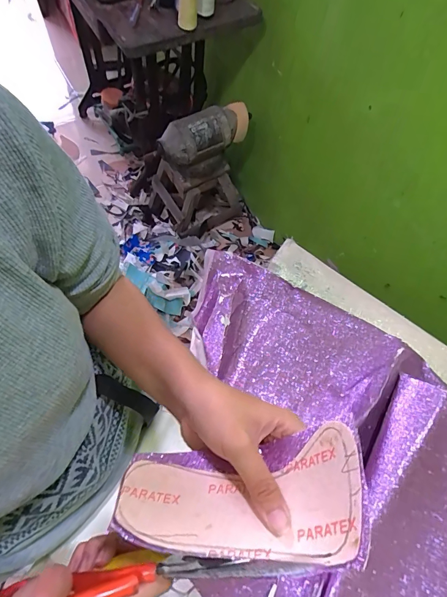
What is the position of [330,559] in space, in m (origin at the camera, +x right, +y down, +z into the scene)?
(0.059, 0.144, 0.197)

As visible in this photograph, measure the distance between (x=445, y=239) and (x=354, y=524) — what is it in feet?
2.89

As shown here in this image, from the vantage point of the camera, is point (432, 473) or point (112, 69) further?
point (112, 69)

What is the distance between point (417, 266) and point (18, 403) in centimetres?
100.7

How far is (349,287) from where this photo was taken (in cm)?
62.3

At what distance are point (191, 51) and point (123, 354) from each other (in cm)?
121.7

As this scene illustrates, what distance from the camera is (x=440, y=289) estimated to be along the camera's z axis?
92.3 cm

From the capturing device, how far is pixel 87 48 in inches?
62.85

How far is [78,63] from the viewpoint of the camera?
7.205ft

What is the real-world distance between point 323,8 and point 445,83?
33.7 cm

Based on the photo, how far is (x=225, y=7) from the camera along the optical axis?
0.94 m

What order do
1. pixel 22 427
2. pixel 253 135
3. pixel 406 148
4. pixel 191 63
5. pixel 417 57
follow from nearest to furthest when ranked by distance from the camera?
pixel 22 427 < pixel 417 57 < pixel 406 148 < pixel 191 63 < pixel 253 135

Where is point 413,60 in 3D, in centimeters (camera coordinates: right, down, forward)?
(43.1, -54.0, 80.8)

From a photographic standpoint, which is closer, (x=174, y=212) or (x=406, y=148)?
(x=406, y=148)

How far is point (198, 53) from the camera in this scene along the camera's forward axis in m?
1.19

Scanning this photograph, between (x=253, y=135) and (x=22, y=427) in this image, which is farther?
(x=253, y=135)

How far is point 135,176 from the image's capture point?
1.64 metres

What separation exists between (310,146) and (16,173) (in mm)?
1251

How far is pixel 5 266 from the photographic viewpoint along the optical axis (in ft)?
0.71

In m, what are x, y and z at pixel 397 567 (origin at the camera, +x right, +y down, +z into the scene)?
(0.211, 0.326, 0.432)

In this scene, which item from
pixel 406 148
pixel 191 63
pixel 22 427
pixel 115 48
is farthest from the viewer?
pixel 115 48

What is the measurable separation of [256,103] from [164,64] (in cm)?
36.1

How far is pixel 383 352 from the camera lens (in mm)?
561
